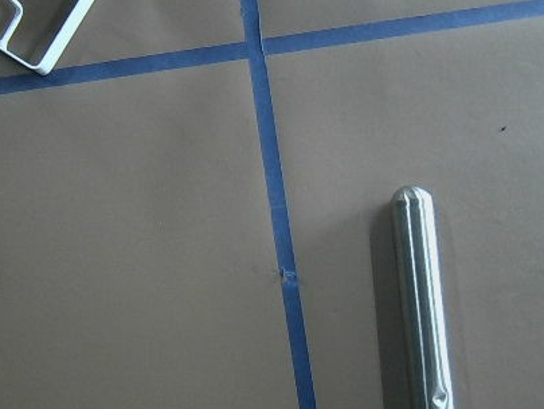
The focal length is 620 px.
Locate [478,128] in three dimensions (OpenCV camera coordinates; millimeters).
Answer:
(121, -44, 368)

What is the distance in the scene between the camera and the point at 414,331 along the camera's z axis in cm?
34.8

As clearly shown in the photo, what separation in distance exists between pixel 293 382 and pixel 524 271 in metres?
0.150

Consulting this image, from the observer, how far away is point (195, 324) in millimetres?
362

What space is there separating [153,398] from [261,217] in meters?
0.123

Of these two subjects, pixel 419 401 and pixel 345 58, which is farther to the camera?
pixel 345 58

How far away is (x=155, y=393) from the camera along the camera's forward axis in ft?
1.178

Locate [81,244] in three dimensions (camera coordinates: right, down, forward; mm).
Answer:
(-111, 23, 364)

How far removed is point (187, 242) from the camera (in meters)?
0.364

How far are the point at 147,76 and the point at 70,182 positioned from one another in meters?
0.076

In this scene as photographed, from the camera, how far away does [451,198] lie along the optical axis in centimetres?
36.6

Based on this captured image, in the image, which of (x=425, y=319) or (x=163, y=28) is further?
(x=163, y=28)

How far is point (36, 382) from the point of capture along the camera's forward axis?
359mm

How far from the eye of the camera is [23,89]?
1.208 feet

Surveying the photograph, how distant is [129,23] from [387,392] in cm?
26.2

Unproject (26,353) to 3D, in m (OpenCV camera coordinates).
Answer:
(-0.143, 0.087, 0.360)

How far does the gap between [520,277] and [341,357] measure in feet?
0.376

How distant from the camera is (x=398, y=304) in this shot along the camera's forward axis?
0.362m

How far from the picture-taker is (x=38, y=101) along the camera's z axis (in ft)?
1.208

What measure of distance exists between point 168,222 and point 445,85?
180mm
